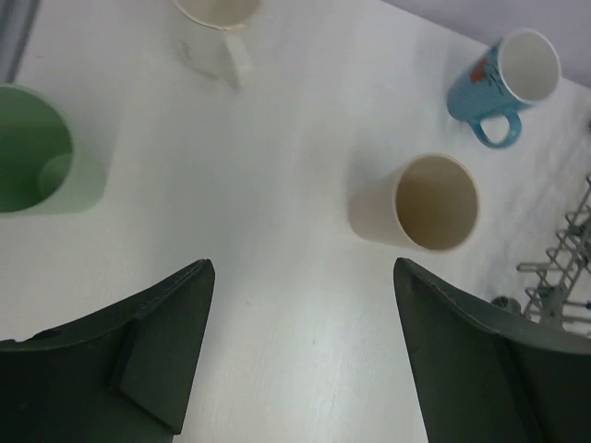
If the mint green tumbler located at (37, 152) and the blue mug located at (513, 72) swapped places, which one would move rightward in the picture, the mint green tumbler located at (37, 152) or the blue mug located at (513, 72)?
The mint green tumbler
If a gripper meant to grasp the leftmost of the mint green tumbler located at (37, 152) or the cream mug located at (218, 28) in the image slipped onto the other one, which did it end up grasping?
The cream mug
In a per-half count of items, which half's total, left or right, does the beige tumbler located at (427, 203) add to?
Right
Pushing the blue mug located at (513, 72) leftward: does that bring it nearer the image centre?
Yes
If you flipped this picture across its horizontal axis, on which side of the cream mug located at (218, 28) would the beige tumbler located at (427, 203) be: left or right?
Right
